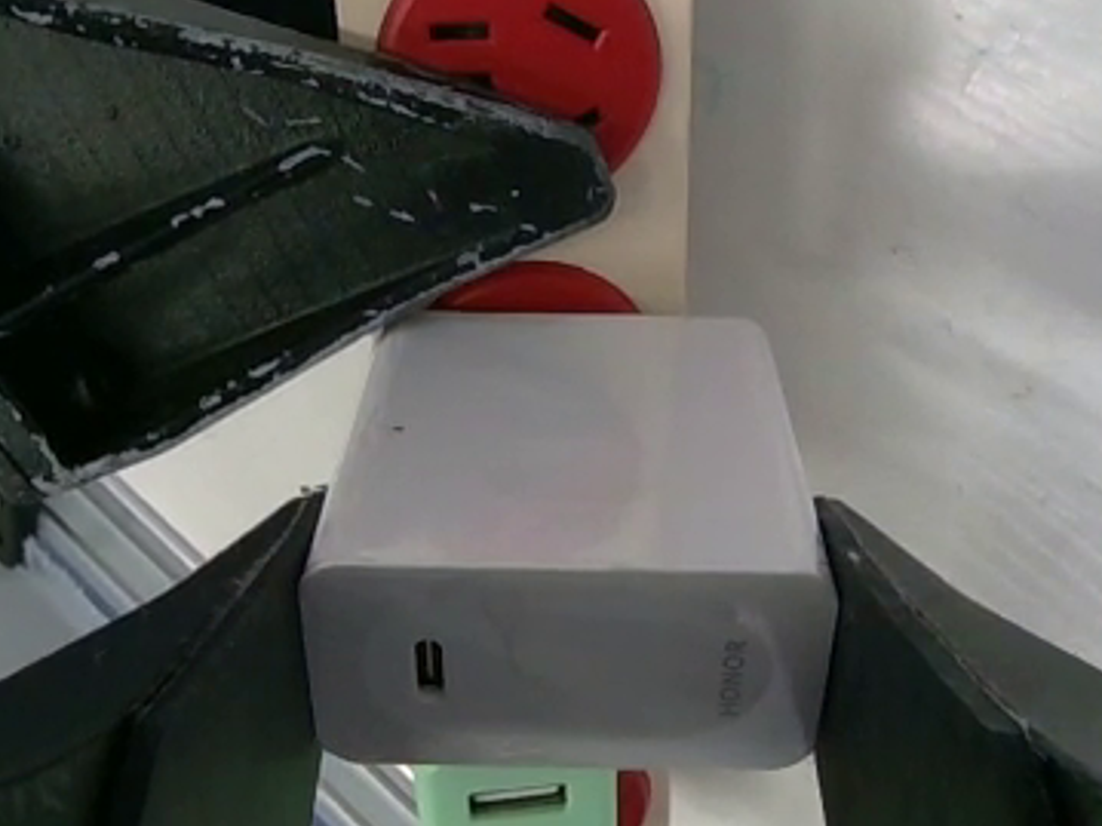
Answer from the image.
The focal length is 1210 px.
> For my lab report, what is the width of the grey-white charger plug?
5.2 centimeters
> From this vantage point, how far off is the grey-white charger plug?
12.2 centimeters
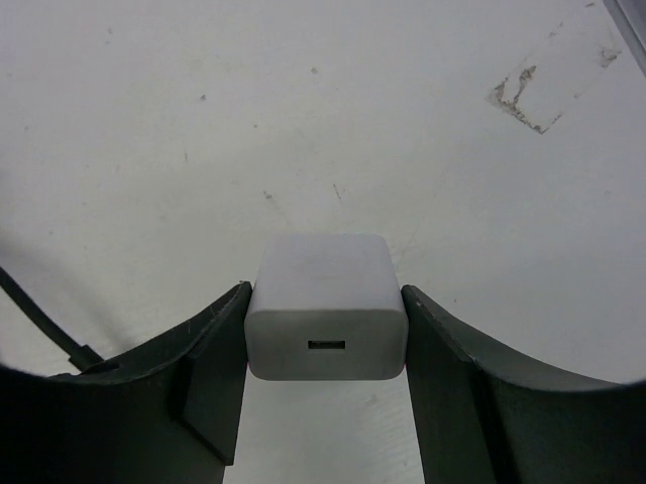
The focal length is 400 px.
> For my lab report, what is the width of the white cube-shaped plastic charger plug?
5.0 centimeters
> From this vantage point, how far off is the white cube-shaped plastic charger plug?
12.9 centimeters
